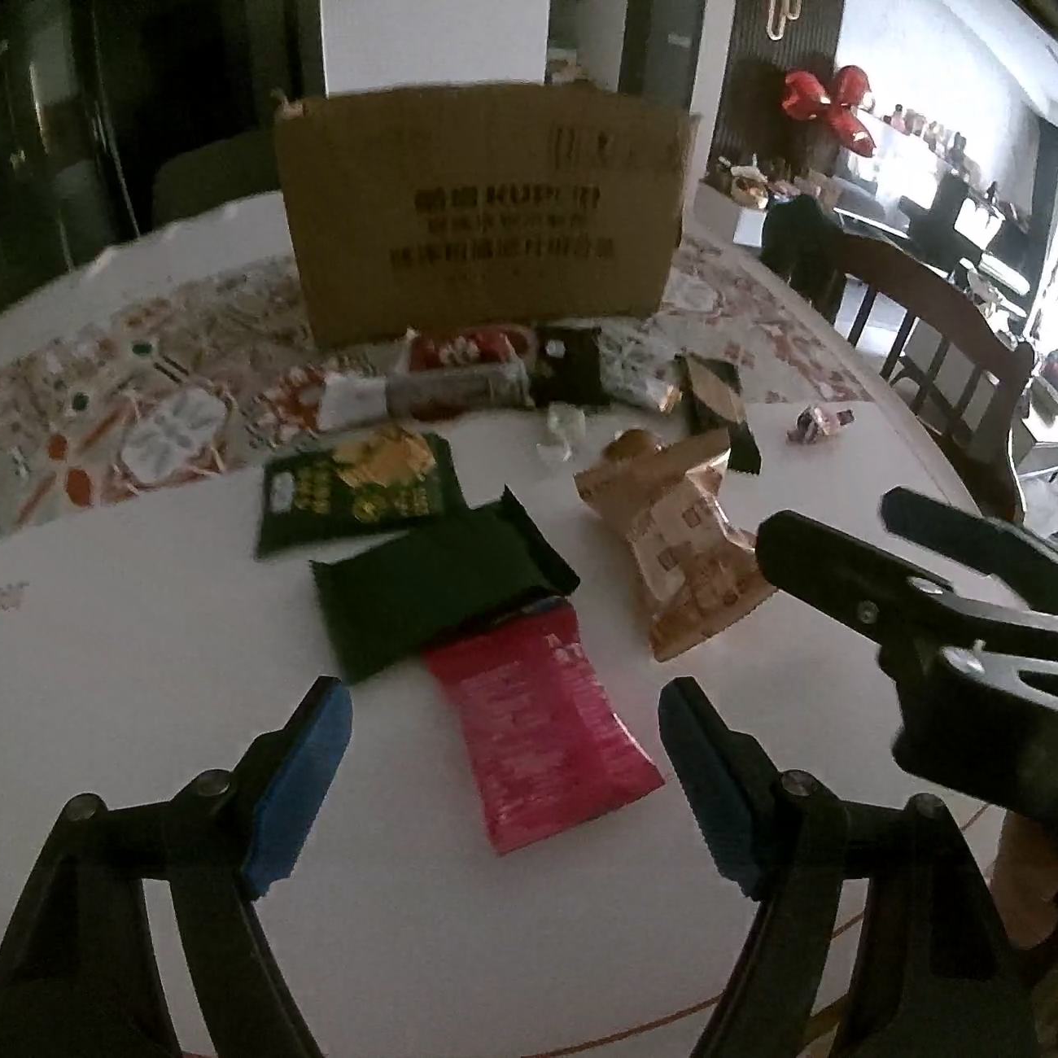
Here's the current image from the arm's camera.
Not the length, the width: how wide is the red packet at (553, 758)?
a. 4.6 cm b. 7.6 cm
a
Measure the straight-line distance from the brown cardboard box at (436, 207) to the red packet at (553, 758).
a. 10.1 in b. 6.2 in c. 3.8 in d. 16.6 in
a
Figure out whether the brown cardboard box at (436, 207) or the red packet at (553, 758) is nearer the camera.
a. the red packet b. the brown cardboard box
a
